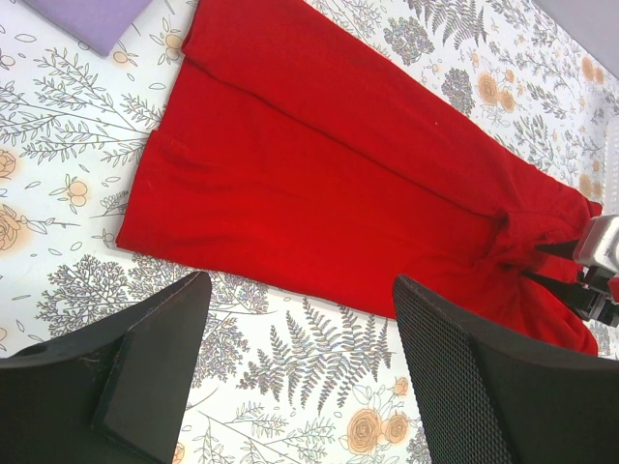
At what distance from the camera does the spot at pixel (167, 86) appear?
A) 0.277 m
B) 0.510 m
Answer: A
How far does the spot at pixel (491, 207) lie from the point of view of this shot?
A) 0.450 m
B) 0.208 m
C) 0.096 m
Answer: A
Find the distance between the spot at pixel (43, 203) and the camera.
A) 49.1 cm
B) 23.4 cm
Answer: B
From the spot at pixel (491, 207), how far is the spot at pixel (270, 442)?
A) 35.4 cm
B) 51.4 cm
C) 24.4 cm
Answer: A
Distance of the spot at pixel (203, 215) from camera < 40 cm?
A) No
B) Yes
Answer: B
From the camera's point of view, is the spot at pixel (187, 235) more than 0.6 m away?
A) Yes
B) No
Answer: B
